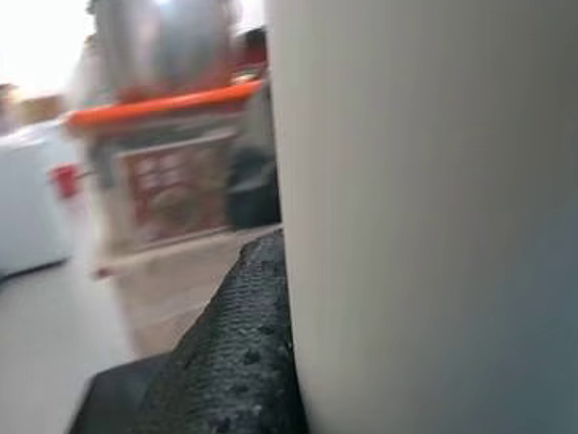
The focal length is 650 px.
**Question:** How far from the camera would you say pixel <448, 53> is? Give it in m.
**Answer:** 0.049

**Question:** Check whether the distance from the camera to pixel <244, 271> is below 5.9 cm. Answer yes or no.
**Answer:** No.

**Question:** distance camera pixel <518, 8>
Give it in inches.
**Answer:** 1.8

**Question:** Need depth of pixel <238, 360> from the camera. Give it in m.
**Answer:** 0.064

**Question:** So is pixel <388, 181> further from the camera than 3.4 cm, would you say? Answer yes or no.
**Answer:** Yes.

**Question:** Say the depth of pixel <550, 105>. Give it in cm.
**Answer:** 4.9

